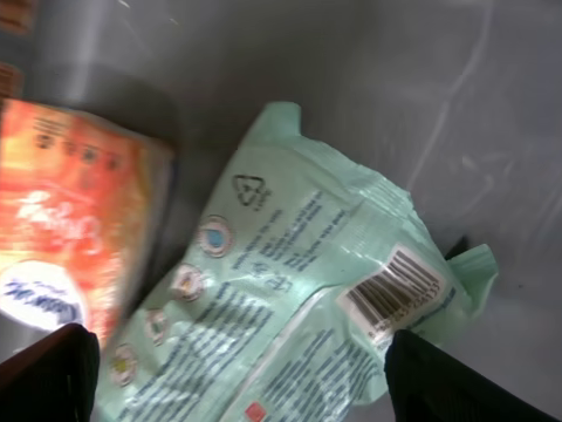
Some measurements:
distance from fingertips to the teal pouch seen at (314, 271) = 3.0 cm.
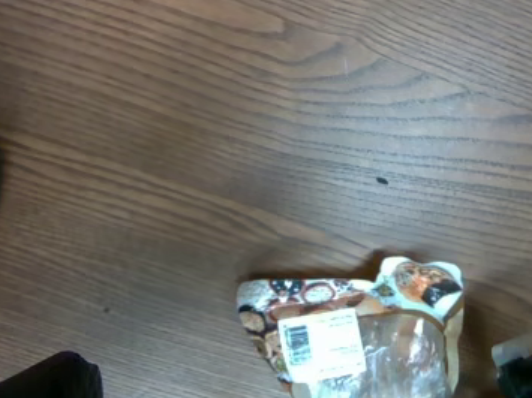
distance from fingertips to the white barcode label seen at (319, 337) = 21.7 cm.
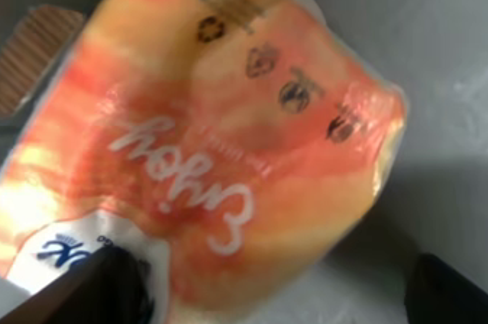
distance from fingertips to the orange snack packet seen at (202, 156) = 3.2 cm.
